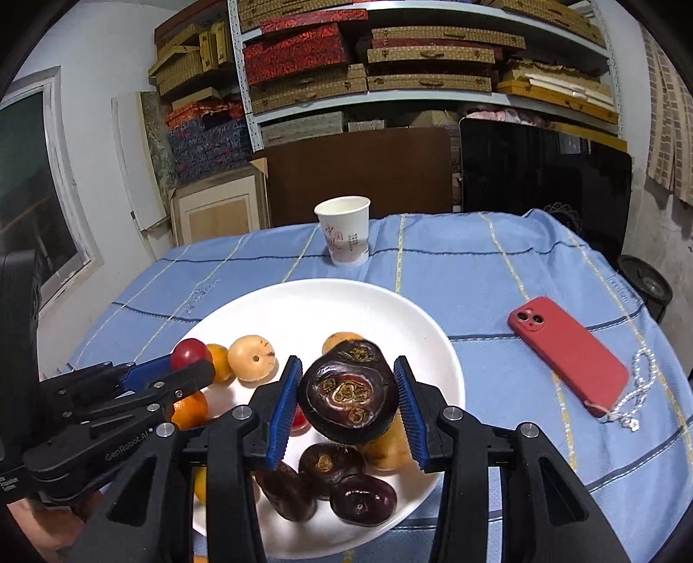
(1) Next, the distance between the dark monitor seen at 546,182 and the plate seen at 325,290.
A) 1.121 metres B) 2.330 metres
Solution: A
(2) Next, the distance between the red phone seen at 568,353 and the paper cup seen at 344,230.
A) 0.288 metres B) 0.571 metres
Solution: A
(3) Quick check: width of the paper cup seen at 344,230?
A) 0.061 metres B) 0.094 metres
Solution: A
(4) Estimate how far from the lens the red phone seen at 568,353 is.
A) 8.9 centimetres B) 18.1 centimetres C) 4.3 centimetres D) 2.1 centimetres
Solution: B
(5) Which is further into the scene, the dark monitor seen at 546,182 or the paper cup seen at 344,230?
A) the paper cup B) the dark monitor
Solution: B
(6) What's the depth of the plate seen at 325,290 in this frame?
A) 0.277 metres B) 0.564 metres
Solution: A
